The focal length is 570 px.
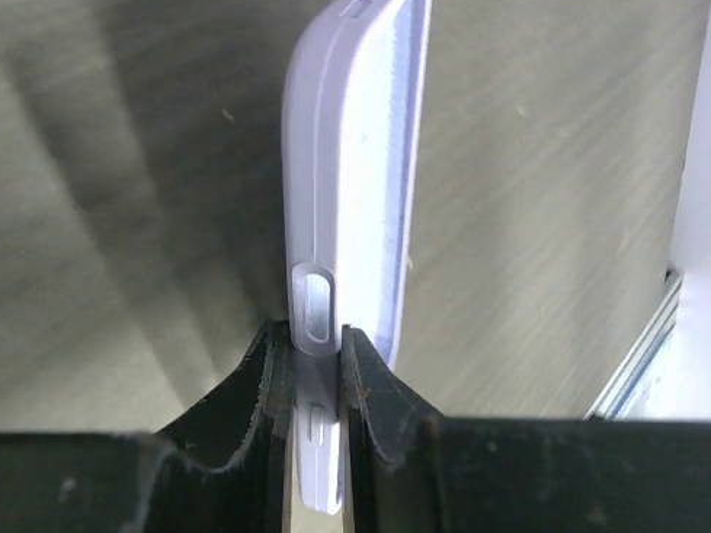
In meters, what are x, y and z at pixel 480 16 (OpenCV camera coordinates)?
(0.049, -0.098, 0.224)

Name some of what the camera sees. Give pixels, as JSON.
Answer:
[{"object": "lilac phone case", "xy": [364, 129]}]

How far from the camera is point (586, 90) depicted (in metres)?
0.32

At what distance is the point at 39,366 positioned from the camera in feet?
0.43

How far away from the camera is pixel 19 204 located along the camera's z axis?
0.12 metres

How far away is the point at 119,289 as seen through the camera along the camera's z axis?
142 millimetres

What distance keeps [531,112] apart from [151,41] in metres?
0.20

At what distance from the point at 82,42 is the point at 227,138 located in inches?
1.73

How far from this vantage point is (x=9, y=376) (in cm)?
12.7

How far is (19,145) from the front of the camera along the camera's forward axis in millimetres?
116

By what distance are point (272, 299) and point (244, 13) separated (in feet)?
0.28

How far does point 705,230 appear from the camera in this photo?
1.929ft

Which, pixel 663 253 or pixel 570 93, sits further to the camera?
pixel 663 253

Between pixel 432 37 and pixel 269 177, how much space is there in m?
0.09

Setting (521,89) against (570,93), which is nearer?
(521,89)

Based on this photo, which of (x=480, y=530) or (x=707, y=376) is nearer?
(x=480, y=530)

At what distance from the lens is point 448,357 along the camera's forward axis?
285mm

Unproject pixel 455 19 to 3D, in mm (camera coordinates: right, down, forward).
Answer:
(37, -92, 213)
